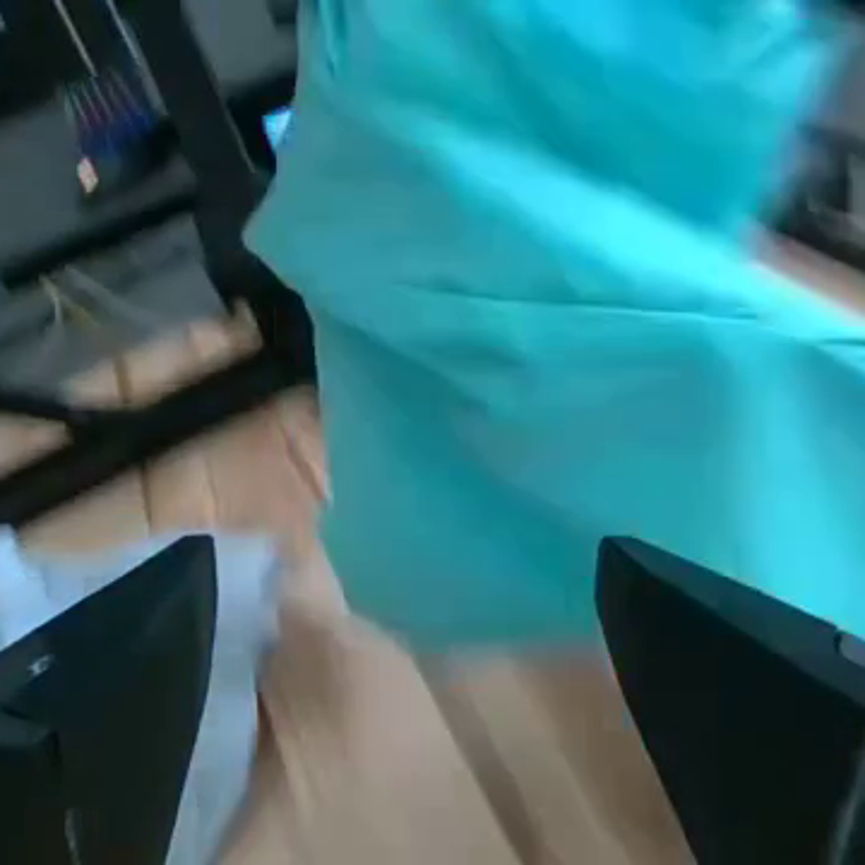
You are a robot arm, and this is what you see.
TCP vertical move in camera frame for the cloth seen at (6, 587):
Down.
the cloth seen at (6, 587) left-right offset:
Left: 21.6 cm.
